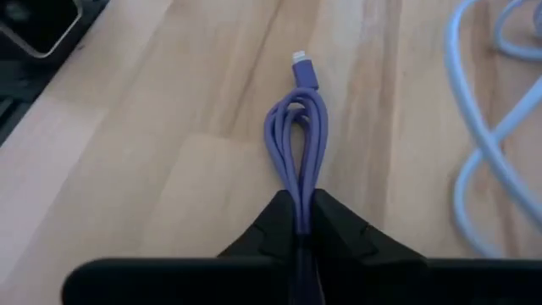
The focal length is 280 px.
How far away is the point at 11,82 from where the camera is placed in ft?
0.35

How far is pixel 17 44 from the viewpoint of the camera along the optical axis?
0.353 feet

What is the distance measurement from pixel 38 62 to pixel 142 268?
0.396 ft

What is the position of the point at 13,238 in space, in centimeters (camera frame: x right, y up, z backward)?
(-8.3, -2.7, -8.7)

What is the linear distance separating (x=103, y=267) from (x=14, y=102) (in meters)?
0.11

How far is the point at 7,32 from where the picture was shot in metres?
0.11

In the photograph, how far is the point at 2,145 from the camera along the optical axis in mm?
98

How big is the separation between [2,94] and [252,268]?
13.1 centimetres

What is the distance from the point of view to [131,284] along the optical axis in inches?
1.36

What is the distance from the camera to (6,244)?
3.38 inches

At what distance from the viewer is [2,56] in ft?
0.36

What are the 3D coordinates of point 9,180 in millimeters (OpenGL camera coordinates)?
(-91, -9, -94)

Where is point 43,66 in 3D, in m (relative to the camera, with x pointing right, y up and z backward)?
(-0.094, 0.036, -0.111)

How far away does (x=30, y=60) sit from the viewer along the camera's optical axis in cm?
11.0

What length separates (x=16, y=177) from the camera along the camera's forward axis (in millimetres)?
94
